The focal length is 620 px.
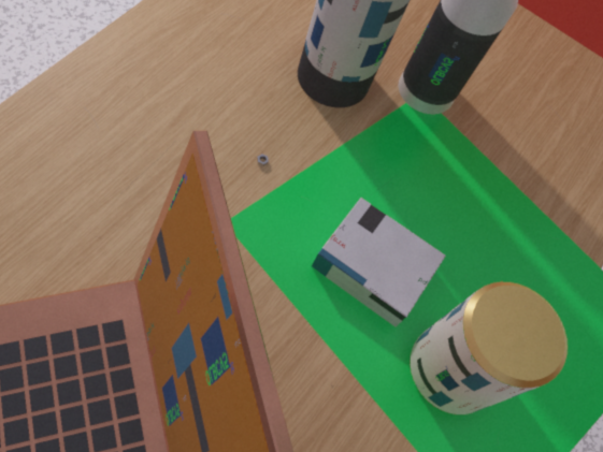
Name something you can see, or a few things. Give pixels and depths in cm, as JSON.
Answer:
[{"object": "can", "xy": [489, 349], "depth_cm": 41.0}, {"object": "box", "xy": [378, 262], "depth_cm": 51.6}]

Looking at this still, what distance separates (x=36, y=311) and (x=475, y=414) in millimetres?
356

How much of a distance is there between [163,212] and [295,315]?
168 millimetres

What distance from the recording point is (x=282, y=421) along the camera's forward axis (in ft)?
0.882

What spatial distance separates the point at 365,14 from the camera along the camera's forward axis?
20.02 inches

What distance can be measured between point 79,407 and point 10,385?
5.2 cm

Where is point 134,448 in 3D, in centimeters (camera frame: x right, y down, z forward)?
(-11.8, 15.8, 42.9)

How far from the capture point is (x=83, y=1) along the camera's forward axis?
1468 millimetres

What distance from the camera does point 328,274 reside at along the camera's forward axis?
1.722 ft

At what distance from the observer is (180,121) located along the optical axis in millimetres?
574

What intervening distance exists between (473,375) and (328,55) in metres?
0.304

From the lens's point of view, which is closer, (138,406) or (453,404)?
(138,406)

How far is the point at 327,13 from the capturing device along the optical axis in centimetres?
52.9

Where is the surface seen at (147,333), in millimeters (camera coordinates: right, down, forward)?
(-115, 81, 456)

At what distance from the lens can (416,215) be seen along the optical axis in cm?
57.8

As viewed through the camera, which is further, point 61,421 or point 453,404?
point 453,404

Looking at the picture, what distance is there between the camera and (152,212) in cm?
52.7
